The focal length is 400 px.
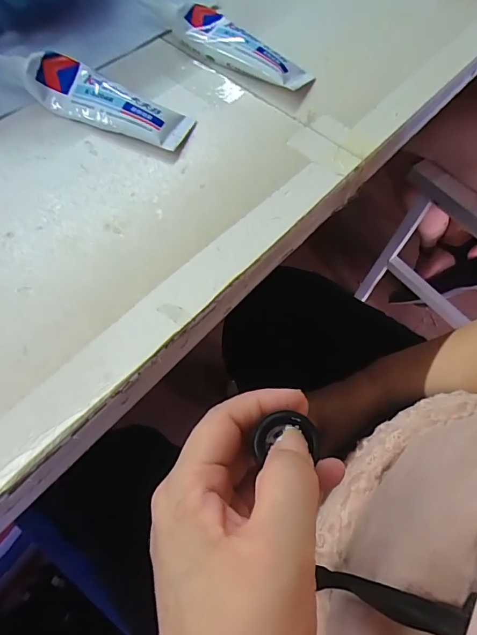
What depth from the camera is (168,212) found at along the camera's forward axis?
0.235 metres

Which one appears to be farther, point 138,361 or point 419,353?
point 419,353

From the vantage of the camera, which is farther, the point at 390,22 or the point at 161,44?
the point at 390,22

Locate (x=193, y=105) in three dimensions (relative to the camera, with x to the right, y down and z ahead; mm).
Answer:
(-31, -149, 283)

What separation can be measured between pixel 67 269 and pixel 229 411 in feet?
0.385

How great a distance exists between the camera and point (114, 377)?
19.0 cm

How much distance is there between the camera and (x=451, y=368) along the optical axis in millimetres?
343

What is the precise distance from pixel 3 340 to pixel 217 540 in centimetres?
13.8

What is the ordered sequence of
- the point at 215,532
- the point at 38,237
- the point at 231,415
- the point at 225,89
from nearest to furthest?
1. the point at 215,532
2. the point at 231,415
3. the point at 38,237
4. the point at 225,89

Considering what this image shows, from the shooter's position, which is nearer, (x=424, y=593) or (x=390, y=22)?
(x=424, y=593)

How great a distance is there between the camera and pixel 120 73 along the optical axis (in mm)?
291

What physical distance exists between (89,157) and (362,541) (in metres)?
0.289

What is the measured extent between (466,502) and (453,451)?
0.047 metres

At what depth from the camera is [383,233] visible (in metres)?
1.099

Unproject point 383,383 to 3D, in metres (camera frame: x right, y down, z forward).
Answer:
(0.132, 0.060, 0.368)

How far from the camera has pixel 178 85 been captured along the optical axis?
0.290 metres

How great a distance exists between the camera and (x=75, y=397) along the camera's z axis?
0.185 meters

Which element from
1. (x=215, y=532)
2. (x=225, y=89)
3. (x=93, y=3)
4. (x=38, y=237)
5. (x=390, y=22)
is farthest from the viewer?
(x=390, y=22)

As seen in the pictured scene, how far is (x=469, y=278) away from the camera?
2.878 feet

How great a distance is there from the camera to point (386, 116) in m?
0.288

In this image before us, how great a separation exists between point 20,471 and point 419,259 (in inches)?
39.25

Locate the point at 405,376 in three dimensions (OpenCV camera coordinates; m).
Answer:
(0.150, 0.053, 0.364)

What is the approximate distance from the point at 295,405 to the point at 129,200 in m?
0.153
